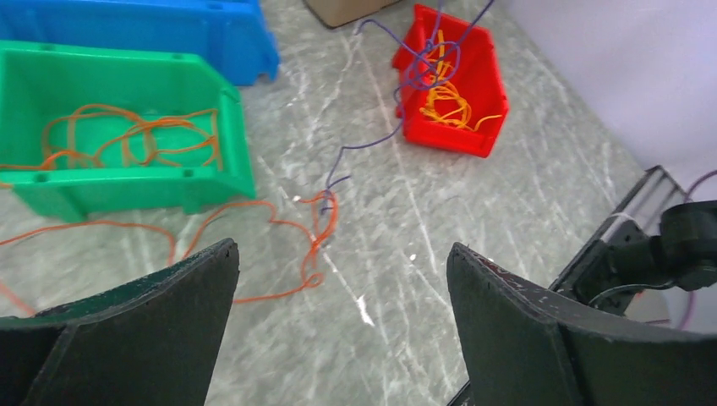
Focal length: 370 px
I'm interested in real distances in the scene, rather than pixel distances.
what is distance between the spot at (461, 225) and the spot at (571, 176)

25.0 cm.

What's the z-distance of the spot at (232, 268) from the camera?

14.1 cm.

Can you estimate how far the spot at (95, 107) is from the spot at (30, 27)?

7.7 cm.

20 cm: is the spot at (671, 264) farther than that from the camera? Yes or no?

Yes.

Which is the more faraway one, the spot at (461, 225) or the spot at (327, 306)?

The spot at (461, 225).

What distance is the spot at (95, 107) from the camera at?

33.3 cm.

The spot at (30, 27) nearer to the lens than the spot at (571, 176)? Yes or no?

Yes.

